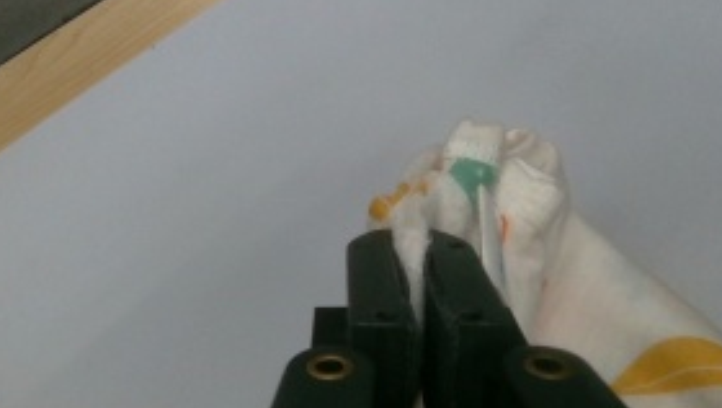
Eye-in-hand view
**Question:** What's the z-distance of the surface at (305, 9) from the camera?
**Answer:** 395 millimetres

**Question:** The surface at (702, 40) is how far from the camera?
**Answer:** 363 millimetres

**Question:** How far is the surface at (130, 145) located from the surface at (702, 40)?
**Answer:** 362 millimetres

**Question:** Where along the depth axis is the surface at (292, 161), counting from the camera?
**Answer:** 328 millimetres

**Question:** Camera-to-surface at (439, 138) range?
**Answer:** 332 millimetres

